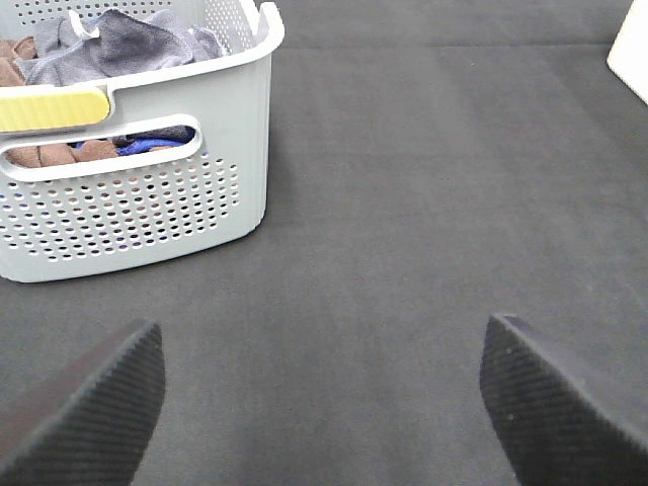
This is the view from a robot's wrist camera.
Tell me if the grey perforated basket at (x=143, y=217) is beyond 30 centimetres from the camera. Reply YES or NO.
YES

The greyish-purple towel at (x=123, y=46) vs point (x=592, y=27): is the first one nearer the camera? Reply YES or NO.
YES

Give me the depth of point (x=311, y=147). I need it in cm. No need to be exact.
That's 56 centimetres.

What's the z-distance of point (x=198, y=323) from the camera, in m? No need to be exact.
Depth: 0.40 metres.

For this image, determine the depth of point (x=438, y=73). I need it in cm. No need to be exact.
I'd estimate 68 centimetres.

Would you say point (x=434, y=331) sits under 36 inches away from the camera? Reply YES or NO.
YES

